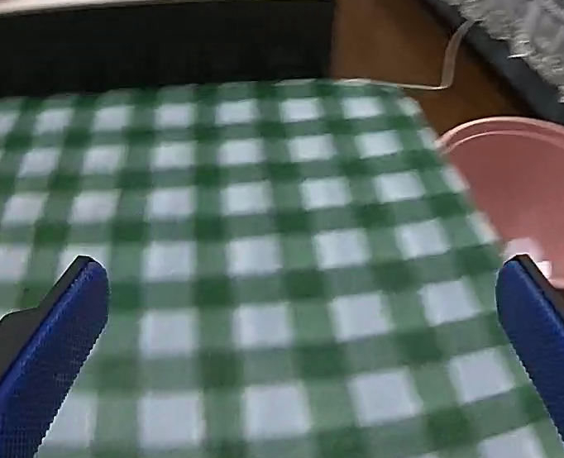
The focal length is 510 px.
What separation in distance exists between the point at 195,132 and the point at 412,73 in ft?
2.801

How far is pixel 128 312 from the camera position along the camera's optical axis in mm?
308

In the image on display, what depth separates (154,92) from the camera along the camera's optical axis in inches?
18.74

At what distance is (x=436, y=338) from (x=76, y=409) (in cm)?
21.3

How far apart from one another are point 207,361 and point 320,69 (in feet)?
1.079

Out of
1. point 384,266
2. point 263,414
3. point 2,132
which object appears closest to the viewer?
point 263,414

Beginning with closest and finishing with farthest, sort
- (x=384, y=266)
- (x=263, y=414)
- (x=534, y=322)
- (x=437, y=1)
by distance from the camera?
(x=534, y=322), (x=263, y=414), (x=384, y=266), (x=437, y=1)

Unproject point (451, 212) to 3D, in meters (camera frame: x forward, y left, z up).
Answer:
(0.376, -0.129, 0.010)

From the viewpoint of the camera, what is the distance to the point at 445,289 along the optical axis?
12.85 inches

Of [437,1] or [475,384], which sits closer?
[475,384]

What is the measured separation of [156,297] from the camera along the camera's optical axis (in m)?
0.317

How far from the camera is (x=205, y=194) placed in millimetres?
385

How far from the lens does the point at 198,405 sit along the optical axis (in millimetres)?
267

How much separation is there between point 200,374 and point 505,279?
0.209 meters

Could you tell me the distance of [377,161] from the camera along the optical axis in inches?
16.49

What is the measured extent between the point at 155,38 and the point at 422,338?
351 millimetres

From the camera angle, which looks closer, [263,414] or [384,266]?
[263,414]

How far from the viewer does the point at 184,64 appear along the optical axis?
467 mm

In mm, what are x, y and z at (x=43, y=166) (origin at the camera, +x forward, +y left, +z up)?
(398, 203, 45)

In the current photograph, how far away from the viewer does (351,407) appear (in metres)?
0.269

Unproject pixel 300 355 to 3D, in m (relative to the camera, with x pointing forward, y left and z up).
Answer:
(0.292, -0.010, -0.074)

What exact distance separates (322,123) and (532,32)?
685 millimetres

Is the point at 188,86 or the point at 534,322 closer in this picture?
the point at 534,322
